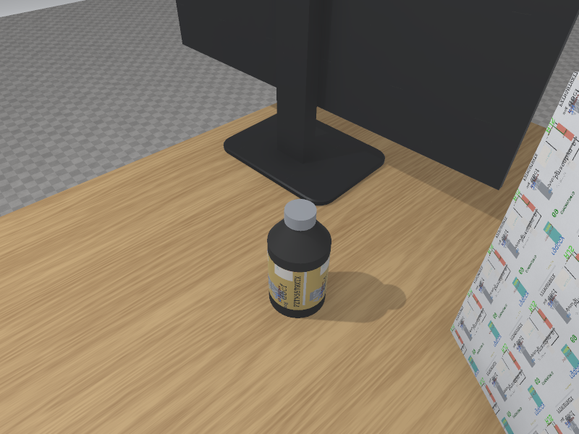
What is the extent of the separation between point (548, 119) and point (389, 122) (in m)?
2.443

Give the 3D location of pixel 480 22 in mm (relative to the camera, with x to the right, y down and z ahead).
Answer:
(178, -182, 401)

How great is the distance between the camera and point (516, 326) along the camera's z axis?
34.3 cm

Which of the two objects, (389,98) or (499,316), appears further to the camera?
(389,98)

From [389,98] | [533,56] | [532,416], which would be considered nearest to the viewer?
[532,416]

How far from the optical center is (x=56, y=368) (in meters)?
0.415

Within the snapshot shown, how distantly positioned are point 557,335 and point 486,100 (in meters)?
0.240

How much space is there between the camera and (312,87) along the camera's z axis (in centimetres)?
57.5

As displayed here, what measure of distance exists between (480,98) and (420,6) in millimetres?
110

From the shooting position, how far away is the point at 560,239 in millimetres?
286

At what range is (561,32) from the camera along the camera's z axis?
36.0 cm

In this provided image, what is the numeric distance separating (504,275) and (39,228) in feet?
1.771

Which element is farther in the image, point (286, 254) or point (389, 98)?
point (389, 98)

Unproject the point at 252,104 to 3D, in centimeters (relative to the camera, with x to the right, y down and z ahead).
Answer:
(-22.5, -67.8, 258.7)

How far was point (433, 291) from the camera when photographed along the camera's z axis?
48.9 cm

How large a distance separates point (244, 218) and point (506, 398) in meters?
0.355

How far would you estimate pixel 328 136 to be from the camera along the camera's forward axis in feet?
2.318

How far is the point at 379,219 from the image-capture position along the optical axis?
1.888ft

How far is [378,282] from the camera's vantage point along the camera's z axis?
49.7 cm

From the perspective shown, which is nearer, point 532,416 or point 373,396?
point 532,416

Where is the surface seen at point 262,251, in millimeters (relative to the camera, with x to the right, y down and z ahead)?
(-34, 42, 531)

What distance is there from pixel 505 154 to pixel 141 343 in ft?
1.385

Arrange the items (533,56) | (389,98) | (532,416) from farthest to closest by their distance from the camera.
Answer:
(389,98), (533,56), (532,416)
